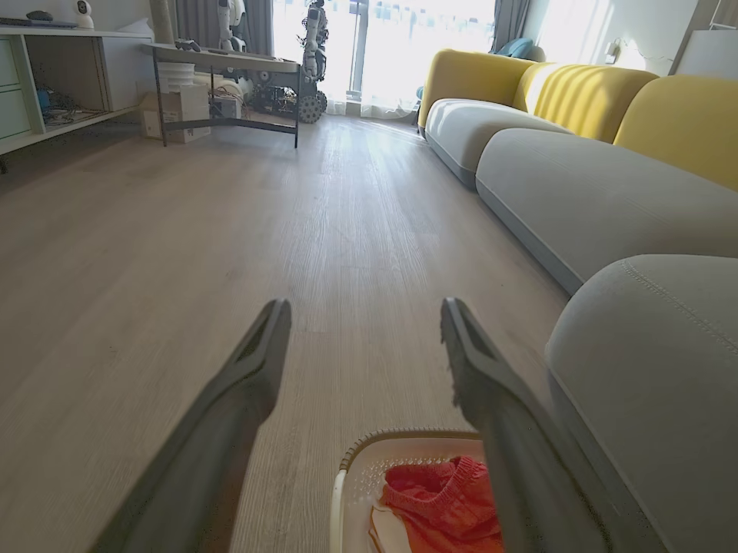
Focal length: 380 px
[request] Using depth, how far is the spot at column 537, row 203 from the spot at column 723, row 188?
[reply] ~521 millimetres.
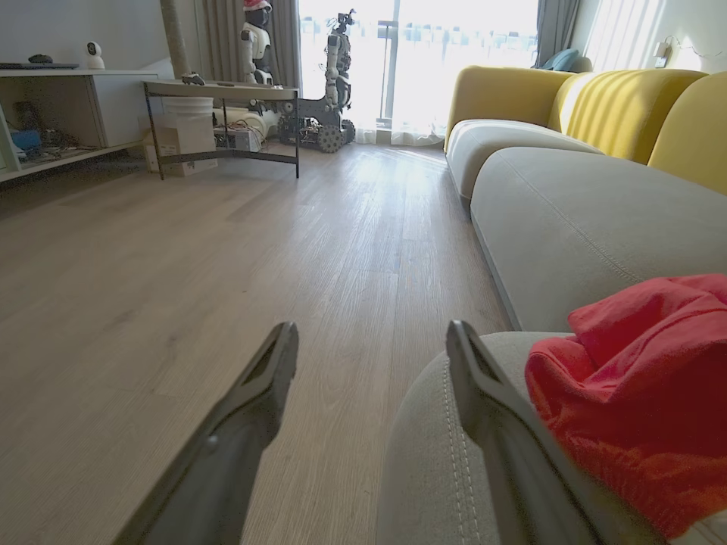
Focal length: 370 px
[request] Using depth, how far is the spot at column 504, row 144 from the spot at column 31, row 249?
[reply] ~1829 millimetres.
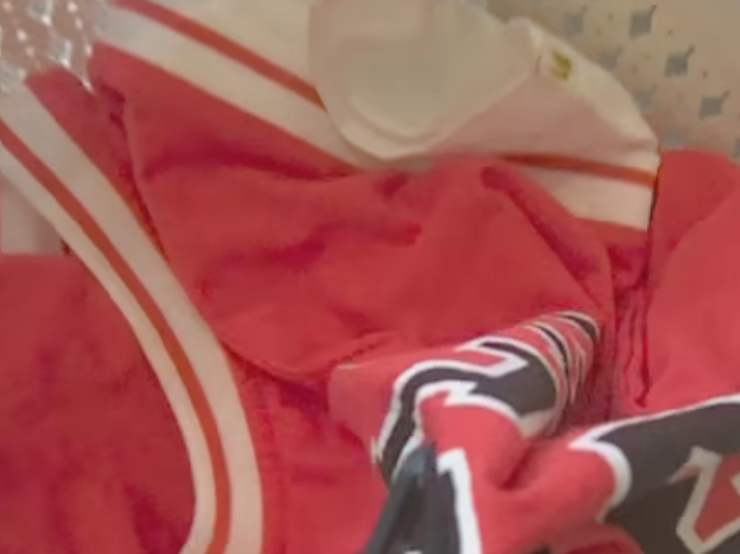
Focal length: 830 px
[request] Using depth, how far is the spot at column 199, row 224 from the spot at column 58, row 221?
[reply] ~31 millimetres.
